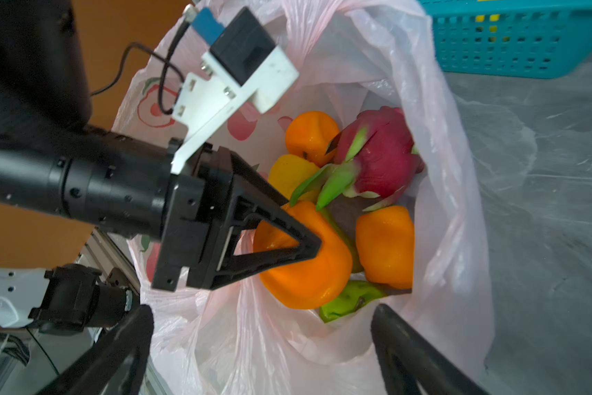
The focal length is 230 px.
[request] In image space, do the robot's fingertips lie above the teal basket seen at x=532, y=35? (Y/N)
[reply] N
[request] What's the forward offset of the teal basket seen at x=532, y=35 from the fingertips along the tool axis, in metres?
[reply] around 0.178 metres
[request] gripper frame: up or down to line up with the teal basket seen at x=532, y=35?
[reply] up
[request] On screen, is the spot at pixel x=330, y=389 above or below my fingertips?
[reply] below
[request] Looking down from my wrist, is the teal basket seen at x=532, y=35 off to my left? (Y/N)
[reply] N
